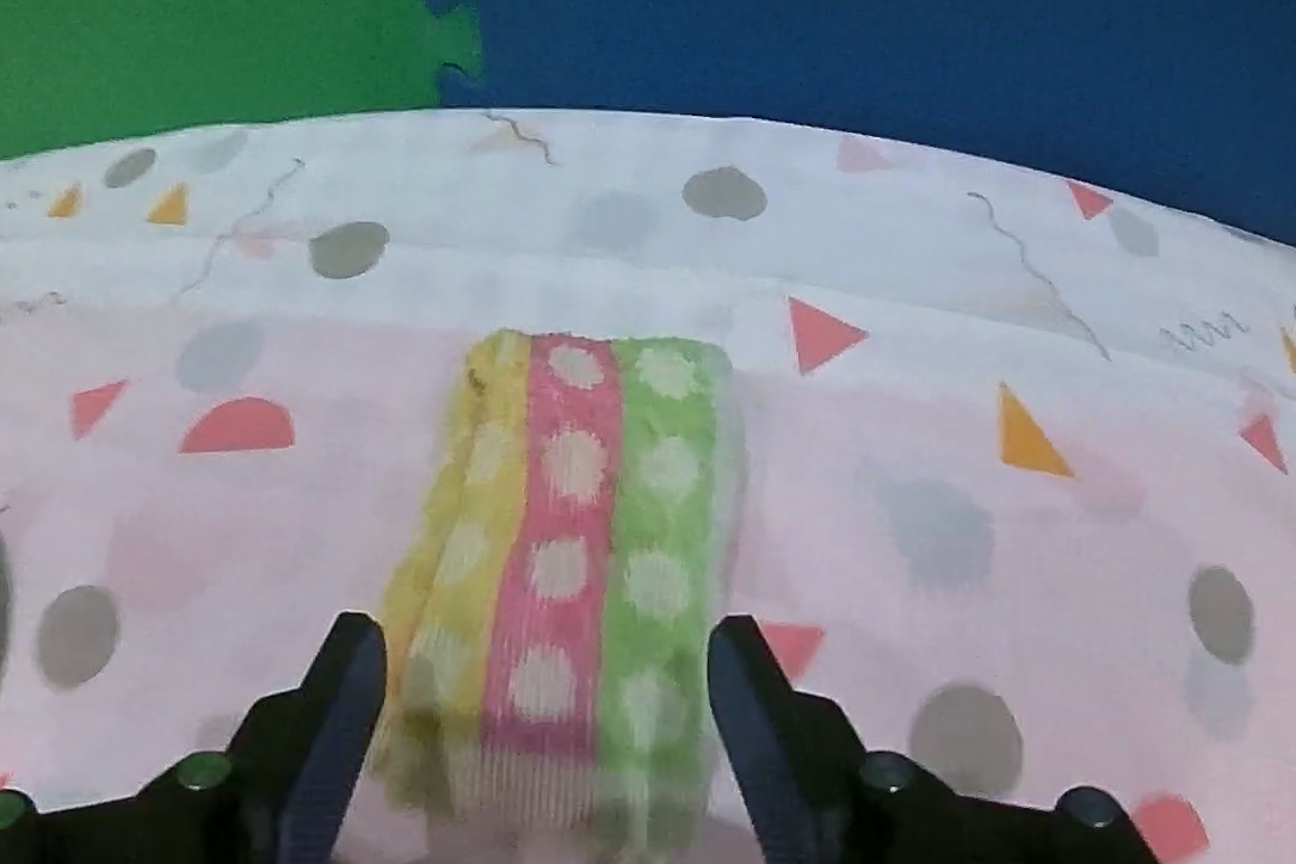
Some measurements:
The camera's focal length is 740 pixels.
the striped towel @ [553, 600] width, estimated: 7.1 cm.
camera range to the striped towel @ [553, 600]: 14.5 cm.
